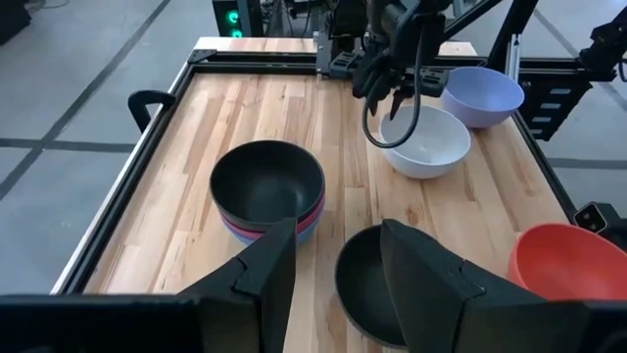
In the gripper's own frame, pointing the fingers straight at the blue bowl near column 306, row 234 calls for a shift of 2.4 centimetres to the left and 16.2 centimetres down.
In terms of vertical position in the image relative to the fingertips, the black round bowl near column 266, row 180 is further up.
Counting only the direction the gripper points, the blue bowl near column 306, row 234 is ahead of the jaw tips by 28.3 centimetres.
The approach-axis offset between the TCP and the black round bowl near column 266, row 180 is 36.8 centimetres.
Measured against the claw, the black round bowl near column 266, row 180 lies left.
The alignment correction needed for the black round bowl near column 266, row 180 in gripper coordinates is 8.7 centimetres to the left and 11.6 centimetres down.
